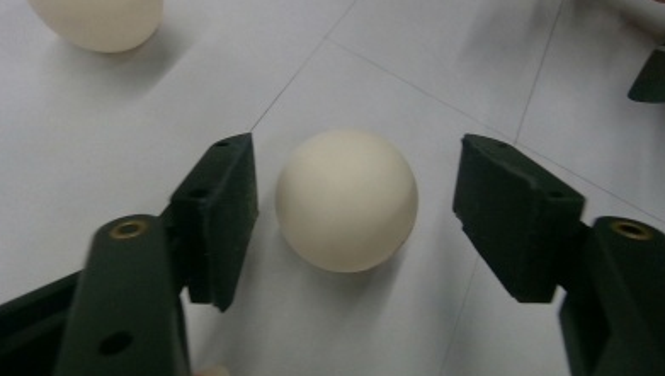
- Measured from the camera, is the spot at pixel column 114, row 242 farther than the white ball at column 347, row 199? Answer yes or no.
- no
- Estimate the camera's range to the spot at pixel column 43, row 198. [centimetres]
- roughly 11.0 centimetres
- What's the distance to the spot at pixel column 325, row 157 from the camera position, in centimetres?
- roughly 9.1 centimetres
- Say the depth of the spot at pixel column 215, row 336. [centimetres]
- roughly 10.2 centimetres
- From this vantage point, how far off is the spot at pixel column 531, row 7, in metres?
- roughly 0.199 metres
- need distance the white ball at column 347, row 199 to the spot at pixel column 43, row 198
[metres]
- roughly 0.093 metres
